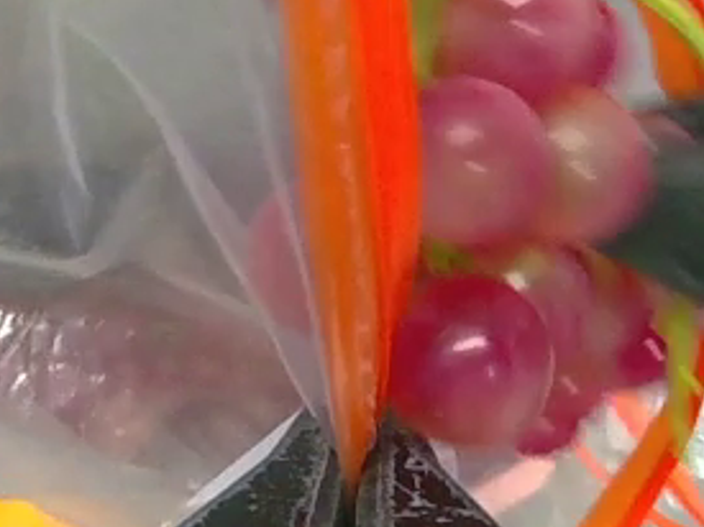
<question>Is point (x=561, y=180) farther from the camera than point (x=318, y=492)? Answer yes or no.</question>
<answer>Yes.</answer>
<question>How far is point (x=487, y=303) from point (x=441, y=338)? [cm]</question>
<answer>0.7 cm.</answer>
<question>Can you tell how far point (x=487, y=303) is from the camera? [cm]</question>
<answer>12.2 cm.</answer>
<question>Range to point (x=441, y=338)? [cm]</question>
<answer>12.0 cm.</answer>
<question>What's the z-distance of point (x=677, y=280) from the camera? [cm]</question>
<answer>13.3 cm.</answer>
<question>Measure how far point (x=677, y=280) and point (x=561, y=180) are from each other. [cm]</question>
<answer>2.3 cm.</answer>
